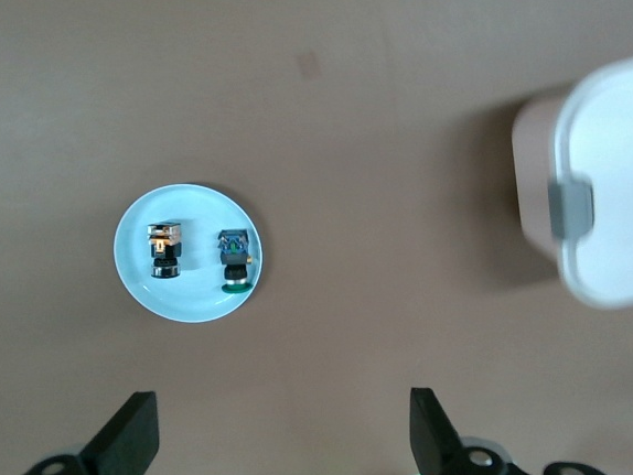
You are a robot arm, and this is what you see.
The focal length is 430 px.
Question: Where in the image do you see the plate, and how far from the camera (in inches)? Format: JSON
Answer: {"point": [194, 295], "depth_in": 22.5}

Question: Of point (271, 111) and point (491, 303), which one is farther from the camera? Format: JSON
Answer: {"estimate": "point (491, 303)"}

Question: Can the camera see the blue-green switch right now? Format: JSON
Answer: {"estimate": true}

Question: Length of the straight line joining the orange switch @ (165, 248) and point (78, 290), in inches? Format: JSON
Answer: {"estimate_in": 6.0}

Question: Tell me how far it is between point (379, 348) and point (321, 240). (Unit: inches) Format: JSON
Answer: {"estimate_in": 7.2}

